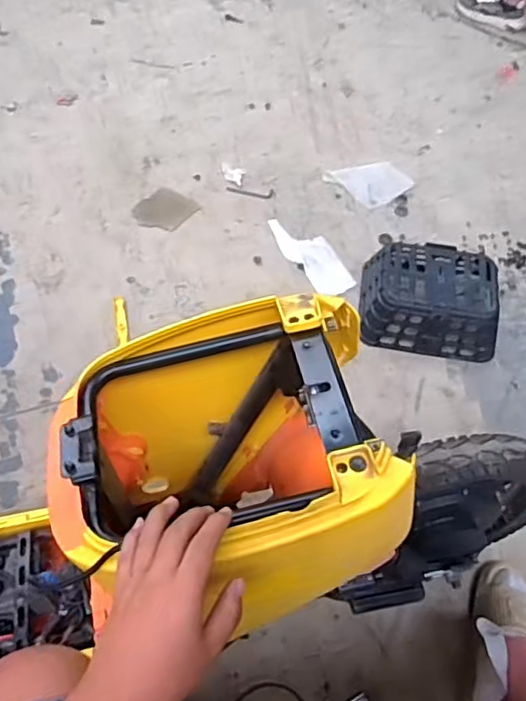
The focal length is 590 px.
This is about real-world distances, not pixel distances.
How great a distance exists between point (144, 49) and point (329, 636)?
1858 millimetres

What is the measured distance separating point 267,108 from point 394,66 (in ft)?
1.590

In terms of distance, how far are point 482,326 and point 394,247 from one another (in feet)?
0.868

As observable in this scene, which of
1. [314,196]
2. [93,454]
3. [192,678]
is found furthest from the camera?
[314,196]

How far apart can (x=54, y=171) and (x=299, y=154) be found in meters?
0.672

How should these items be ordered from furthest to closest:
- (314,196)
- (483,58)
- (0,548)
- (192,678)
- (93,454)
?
(483,58)
(314,196)
(0,548)
(93,454)
(192,678)

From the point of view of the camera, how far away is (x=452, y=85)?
1979 millimetres

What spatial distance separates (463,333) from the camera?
1.289 metres

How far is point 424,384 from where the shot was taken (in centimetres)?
127.3

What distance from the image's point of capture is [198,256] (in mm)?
1464

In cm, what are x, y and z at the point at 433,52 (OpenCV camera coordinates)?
(57.6, -99.9, 206.8)

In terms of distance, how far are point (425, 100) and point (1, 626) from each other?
1.845 m

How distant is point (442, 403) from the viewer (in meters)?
1.251

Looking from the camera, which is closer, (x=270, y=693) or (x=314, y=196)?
(x=270, y=693)

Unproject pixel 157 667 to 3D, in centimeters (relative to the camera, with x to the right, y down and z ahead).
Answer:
(-7.2, 21.7, 38.9)

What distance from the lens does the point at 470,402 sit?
1.256 m

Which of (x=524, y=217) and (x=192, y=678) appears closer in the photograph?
(x=192, y=678)

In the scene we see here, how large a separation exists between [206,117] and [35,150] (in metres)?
0.504

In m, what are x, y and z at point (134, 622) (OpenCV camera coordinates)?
(-0.092, 0.194, 0.407)

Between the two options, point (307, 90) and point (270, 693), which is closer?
point (270, 693)

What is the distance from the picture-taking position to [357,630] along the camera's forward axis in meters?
0.941

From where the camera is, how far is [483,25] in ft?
7.366

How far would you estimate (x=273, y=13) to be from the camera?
2.218m
